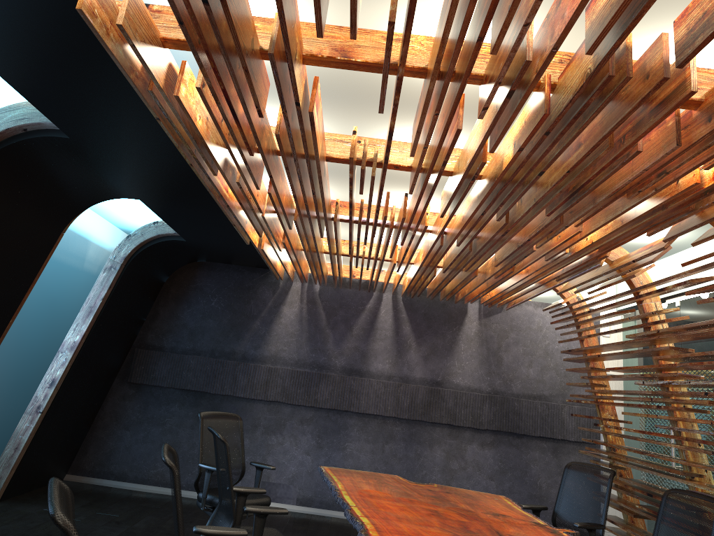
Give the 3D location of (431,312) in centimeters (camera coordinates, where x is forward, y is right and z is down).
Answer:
(896, 107, 62)

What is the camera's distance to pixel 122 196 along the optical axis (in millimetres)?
5714

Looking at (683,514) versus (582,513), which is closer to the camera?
(683,514)

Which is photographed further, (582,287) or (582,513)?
(582,287)

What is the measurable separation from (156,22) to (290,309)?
20.9 feet

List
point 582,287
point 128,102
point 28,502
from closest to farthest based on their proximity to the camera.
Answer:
point 128,102, point 582,287, point 28,502

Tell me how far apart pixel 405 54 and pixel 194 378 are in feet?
23.6

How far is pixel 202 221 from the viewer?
6.35 m

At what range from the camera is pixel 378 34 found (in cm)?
283

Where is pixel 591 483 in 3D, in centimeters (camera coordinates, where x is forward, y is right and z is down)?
(574, 206, 187)

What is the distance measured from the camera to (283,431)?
866 centimetres

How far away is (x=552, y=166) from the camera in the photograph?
147 inches

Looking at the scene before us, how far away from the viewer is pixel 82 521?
21.8ft

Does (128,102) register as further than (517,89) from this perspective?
Yes

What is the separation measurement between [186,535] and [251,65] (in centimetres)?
548

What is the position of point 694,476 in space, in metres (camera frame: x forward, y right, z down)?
(5.25, 2.72, 1.66)

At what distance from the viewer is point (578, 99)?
269cm

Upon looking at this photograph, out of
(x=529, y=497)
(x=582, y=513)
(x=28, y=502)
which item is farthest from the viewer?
(x=529, y=497)

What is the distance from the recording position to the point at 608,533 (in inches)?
331

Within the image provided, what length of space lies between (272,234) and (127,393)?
13.4ft

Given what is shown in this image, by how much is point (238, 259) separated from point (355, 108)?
4447 millimetres

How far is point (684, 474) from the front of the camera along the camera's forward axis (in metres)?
5.25

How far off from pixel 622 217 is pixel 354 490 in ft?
10.1
